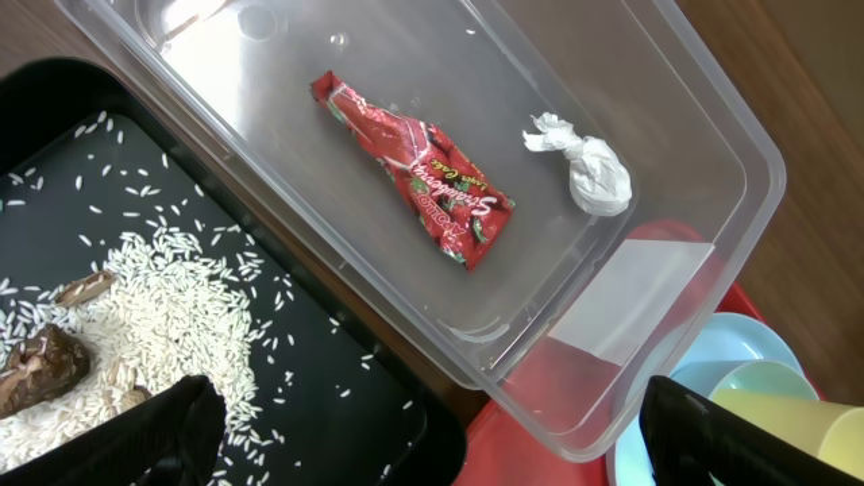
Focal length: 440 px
left/right shift for the black tray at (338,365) = Left 53 mm.
fingers to the black tray forward along the gripper's axis = 121 mm.
fingertip plane to the red wrapper = 174 mm.
the red wrapper horizontal side vs hand = Left.
